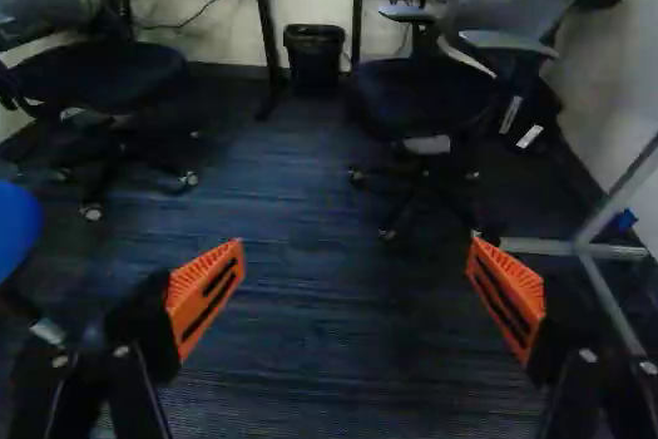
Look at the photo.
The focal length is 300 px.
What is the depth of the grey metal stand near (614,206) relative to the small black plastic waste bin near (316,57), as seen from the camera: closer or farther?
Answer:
closer
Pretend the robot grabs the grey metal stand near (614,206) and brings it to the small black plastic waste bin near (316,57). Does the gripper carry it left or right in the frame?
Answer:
left
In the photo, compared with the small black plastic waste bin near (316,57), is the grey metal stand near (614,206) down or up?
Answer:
down
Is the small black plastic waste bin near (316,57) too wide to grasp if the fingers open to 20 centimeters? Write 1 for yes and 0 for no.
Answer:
1
